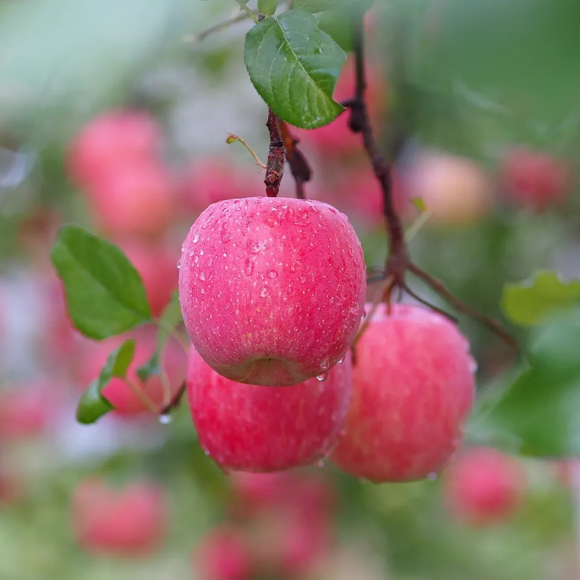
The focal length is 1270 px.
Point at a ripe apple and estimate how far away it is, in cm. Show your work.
Position in the image: (271, 288)
Edge pixels: (267, 197), (276, 385)
Apparent size = sqrt((276 - 267)^2 + (385 - 197)^2) = 188 px
Actual size: about 7.6 cm
Distance from the camera = focal length * actual size / apparent size = 1270 * 7.6 / 188 = 51.3 cm
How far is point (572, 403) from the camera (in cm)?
43.7
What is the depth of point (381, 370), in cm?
62.2
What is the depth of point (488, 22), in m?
0.344
